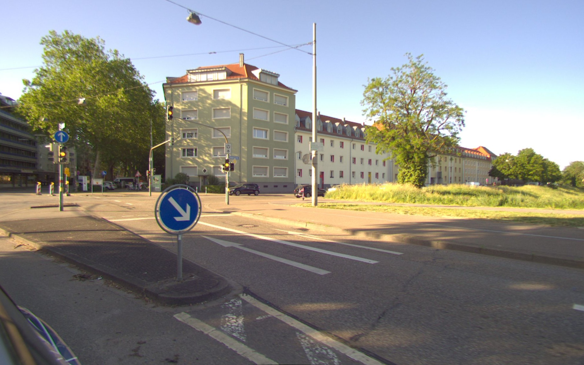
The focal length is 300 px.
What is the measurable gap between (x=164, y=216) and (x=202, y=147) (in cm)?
3816

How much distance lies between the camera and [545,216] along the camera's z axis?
33.0 ft

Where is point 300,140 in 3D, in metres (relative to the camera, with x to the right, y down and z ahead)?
(2.24, -7.07, 53.10)

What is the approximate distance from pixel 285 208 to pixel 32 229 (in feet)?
29.3

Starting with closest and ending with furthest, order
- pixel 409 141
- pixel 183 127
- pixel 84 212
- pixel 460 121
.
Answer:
pixel 84 212
pixel 460 121
pixel 409 141
pixel 183 127

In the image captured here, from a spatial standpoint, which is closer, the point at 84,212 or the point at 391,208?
the point at 84,212

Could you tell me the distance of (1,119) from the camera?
62950mm

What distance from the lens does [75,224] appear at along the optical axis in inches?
303

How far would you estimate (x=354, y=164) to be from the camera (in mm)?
63488

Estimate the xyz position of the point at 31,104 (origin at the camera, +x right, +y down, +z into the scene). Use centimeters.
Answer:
(-3425, -1007, 4059)

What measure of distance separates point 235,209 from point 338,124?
49998 mm

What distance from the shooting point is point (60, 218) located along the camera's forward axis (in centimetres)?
861

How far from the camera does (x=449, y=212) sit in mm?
11613

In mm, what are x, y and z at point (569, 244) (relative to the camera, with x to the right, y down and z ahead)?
(5992, 1305, 6443)

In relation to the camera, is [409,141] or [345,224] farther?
[409,141]

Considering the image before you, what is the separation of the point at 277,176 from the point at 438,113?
991 inches

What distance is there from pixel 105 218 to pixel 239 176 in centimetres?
3715

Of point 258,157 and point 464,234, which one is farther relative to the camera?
point 258,157

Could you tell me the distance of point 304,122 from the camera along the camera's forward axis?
55.4 m

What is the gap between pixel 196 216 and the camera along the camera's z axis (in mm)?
11167

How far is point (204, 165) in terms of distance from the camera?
156 feet

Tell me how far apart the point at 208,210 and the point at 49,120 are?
46.3 m

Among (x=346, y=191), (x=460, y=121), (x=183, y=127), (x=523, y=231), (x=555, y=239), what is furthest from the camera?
(x=183, y=127)
